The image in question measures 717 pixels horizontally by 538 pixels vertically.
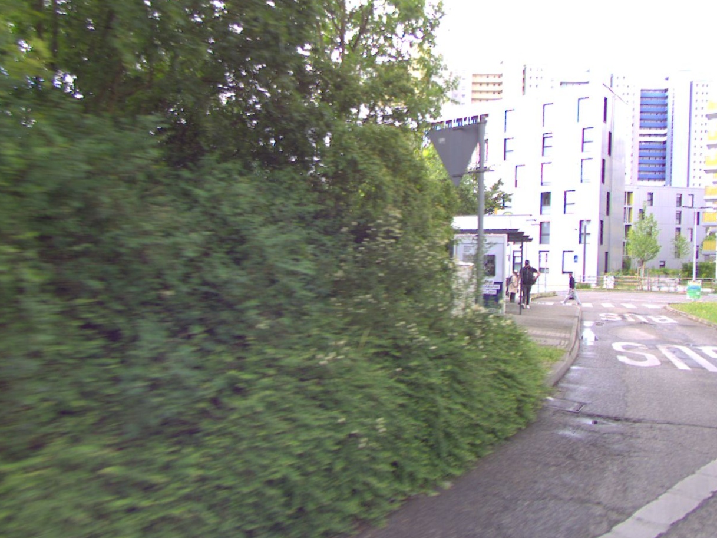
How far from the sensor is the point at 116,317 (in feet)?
10.9

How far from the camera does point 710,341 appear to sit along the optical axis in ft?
45.7

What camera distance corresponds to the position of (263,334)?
410 cm

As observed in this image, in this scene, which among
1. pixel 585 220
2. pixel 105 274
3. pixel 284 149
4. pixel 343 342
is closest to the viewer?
pixel 105 274

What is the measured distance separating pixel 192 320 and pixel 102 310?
0.68 meters

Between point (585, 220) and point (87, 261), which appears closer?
point (87, 261)

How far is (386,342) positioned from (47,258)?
2.57 meters

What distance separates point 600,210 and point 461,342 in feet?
184

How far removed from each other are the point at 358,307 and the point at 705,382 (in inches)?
241

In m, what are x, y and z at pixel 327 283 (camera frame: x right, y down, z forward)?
(-0.29, 0.13, 5.32)

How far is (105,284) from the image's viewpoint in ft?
12.0

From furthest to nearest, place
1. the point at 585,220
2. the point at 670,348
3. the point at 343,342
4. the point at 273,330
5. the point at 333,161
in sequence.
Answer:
the point at 585,220
the point at 670,348
the point at 333,161
the point at 343,342
the point at 273,330

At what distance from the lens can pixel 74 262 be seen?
3490 millimetres

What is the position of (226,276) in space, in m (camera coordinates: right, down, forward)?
(-0.98, 0.05, 4.25)

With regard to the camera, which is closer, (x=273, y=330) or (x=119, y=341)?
(x=119, y=341)

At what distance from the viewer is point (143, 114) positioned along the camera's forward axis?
385 cm

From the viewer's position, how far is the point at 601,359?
10590mm

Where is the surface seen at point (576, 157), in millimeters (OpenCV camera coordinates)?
(20414, -10196, 58239)

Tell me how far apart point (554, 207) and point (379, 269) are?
57654 millimetres

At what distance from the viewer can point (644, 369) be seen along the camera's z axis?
9550mm

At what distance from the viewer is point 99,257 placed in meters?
3.61

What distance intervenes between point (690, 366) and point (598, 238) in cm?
4998

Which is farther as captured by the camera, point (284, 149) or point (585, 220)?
point (585, 220)
